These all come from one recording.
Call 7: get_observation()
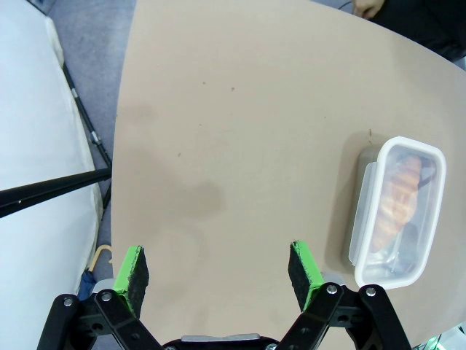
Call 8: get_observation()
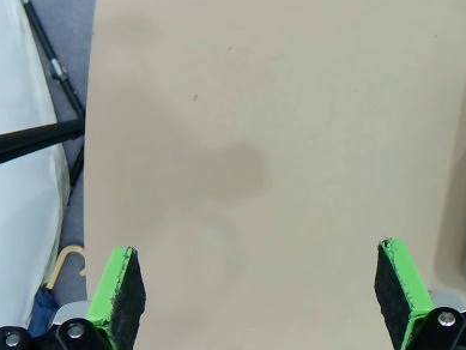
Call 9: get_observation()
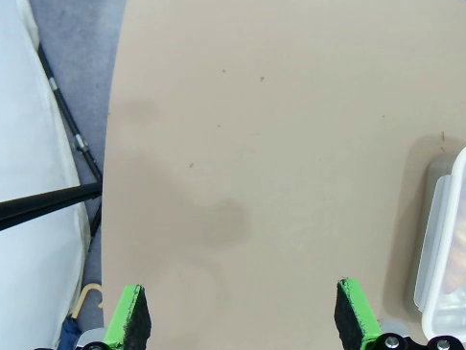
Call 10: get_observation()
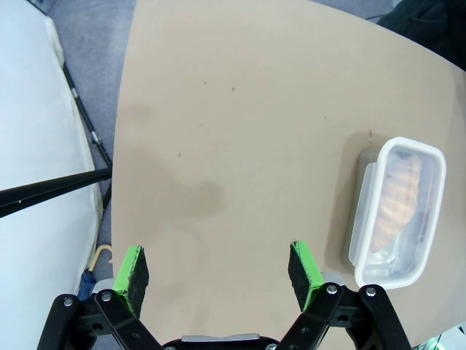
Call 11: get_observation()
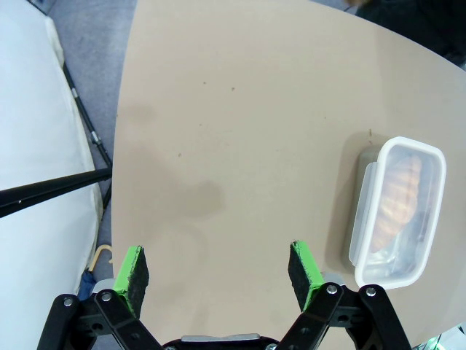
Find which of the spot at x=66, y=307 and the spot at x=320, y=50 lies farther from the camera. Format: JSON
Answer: {"answer": "spot at x=320, y=50"}
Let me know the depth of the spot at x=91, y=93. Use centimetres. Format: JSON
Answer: {"answer_cm": 110.1}
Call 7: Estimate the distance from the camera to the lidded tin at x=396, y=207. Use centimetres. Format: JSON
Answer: {"answer_cm": 30.9}
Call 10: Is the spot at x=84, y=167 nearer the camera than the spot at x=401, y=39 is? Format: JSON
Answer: {"answer": false}
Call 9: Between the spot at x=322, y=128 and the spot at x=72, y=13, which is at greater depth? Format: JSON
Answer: {"answer": "spot at x=72, y=13"}
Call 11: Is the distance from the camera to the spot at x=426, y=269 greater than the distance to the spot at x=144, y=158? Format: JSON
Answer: {"answer": true}
